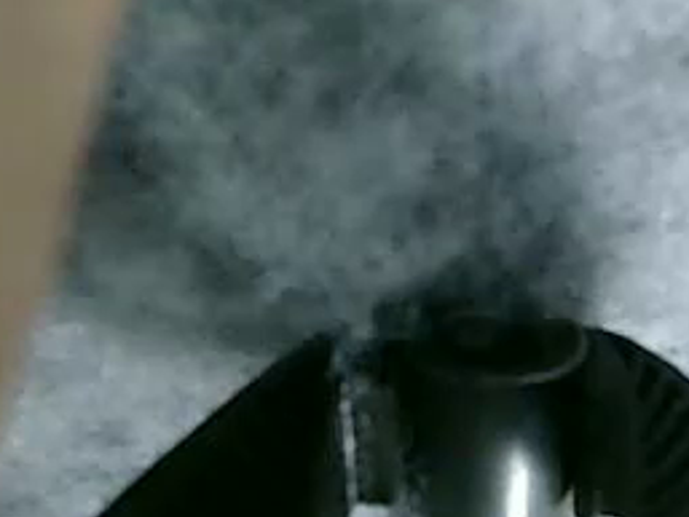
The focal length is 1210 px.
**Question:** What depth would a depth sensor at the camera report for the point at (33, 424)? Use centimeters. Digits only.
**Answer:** 14.2

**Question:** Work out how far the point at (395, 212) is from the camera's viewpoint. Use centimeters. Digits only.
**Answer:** 11.2

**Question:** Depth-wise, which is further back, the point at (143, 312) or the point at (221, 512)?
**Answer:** point at (143, 312)

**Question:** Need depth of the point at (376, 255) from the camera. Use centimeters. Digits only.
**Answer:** 11.6

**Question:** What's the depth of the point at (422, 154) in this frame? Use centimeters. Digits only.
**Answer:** 10.5

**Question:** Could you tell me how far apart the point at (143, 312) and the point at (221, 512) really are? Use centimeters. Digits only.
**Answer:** 3.1

